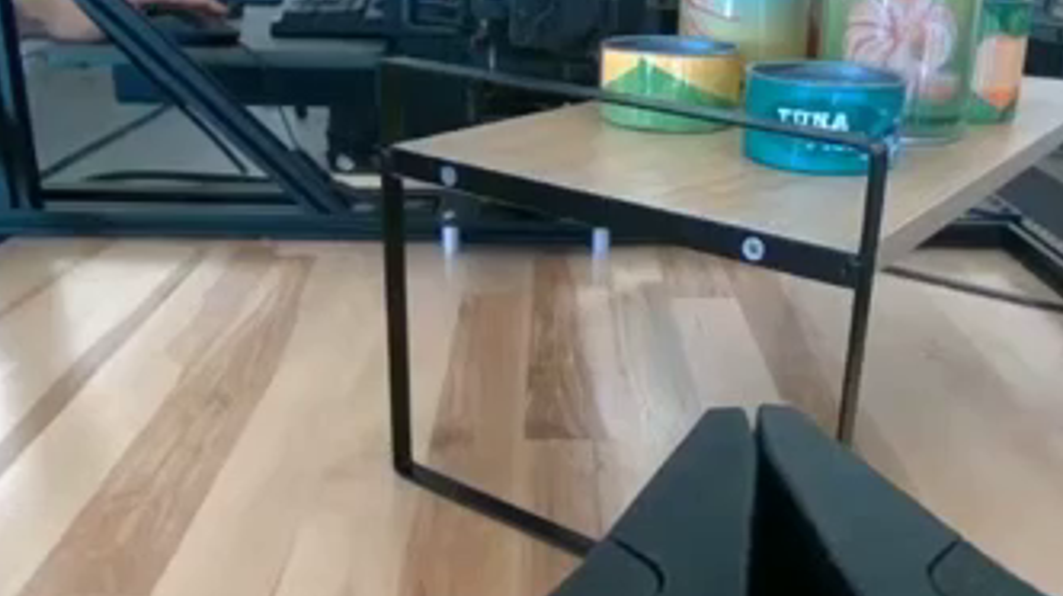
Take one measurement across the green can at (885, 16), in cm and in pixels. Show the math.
True size ~ 6.6 cm
Edge pixels: (823, 10), (975, 27)
Size in the image = sqrt((975 - 823)**2 + (27 - 10)**2) = 153 px
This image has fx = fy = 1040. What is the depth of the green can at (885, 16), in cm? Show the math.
Depth = focal length * true size / size in the image = 1040 * 6.6 / 153 = 44.9 cm
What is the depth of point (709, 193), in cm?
36.2
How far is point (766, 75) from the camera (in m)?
0.405
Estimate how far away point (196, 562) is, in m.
0.394
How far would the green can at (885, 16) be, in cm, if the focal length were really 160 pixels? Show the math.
Depth = focal length * true size / size in the image = 160 * 6.6 / 153 = 6.9 cm
